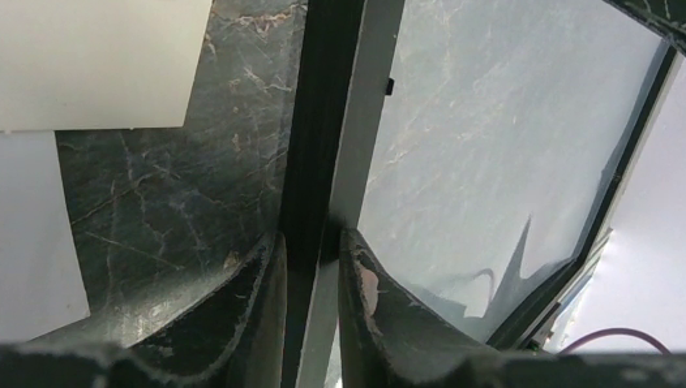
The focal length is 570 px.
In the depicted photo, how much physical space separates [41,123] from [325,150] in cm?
6.6

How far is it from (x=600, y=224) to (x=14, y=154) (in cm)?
55.0

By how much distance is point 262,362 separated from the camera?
81 millimetres

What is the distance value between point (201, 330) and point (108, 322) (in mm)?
45

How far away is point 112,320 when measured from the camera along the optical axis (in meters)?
0.117

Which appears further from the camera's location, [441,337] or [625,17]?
[625,17]

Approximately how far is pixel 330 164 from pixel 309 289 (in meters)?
0.037

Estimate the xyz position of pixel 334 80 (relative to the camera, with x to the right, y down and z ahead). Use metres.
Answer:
(-0.002, -0.026, 0.126)

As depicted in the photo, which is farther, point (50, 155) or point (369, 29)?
point (369, 29)

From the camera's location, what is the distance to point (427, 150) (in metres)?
0.201

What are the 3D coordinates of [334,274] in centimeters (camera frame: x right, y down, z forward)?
(-0.3, 2.2, 15.8)

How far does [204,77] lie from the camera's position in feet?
0.354

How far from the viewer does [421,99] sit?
0.593 feet

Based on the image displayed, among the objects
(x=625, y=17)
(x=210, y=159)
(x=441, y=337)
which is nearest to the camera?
(x=441, y=337)

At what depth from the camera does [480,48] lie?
0.199m

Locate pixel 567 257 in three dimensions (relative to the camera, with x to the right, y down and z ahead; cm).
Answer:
(20.6, 5.8, 53.0)

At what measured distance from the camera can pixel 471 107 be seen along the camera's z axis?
215mm

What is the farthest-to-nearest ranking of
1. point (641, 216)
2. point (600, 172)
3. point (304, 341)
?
point (641, 216), point (600, 172), point (304, 341)

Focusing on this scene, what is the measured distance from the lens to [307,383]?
0.172 metres

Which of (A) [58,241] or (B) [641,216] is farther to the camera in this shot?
(B) [641,216]

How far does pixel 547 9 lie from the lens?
0.233m

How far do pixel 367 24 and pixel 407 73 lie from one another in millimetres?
47

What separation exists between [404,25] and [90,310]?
0.106 m
